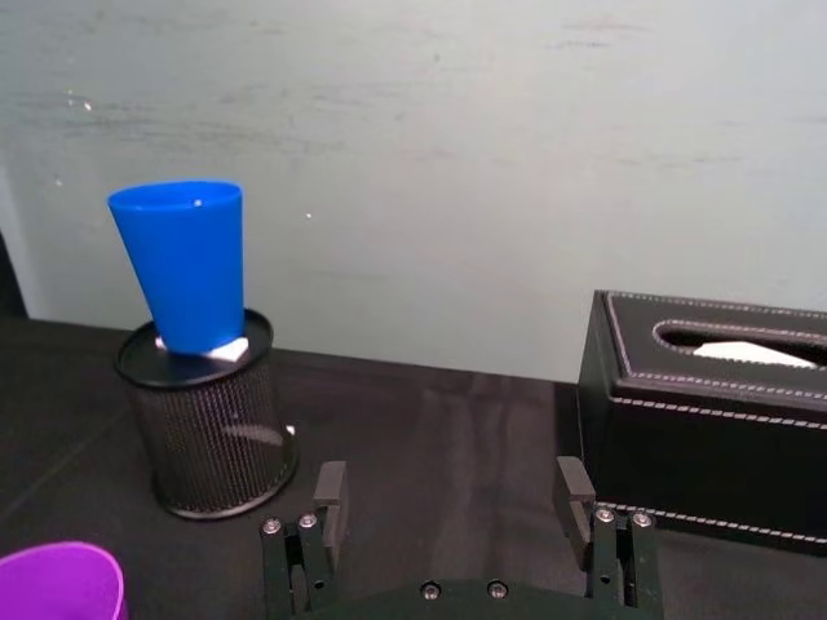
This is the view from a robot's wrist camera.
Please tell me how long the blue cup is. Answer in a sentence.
I'd say 0.093 m.
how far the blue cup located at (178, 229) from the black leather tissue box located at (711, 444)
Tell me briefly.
Just about 0.284 m.
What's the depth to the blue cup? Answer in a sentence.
It's about 0.233 m away.
